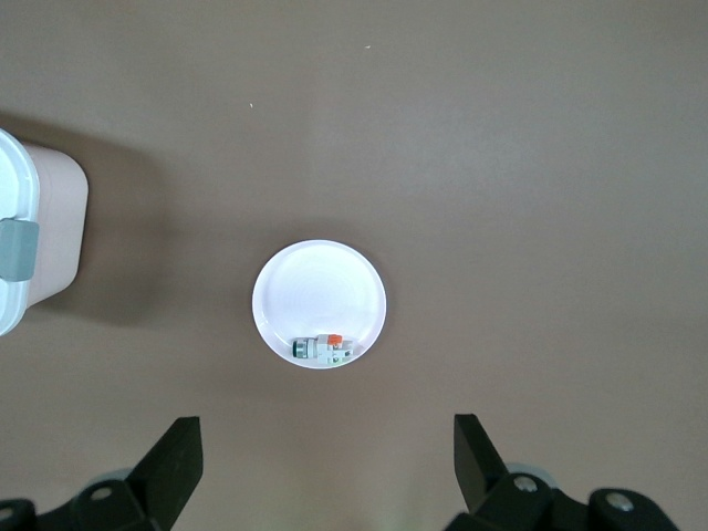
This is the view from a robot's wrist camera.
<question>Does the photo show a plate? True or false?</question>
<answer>True.</answer>
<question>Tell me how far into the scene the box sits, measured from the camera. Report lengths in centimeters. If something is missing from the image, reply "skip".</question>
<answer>44.7</answer>
